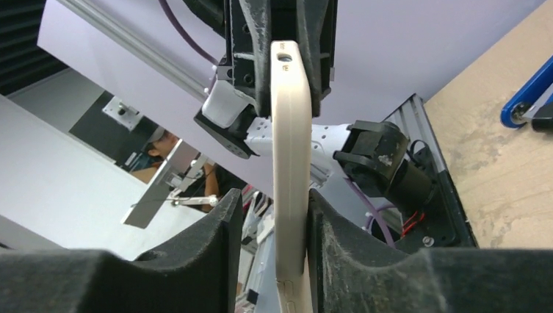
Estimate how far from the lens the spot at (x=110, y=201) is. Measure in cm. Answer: Measured from the camera, the spot at (x=110, y=201) is 270.4 cm away.
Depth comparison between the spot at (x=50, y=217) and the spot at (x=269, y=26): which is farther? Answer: Comparing the spot at (x=50, y=217) with the spot at (x=269, y=26), the object at greater depth is the spot at (x=50, y=217).
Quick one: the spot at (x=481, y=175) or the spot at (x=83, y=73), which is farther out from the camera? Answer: Comparing the spot at (x=481, y=175) and the spot at (x=83, y=73), the more distant object is the spot at (x=83, y=73).
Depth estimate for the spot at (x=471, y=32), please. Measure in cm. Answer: In this image, the depth of the spot at (x=471, y=32) is roughly 57.5 cm.
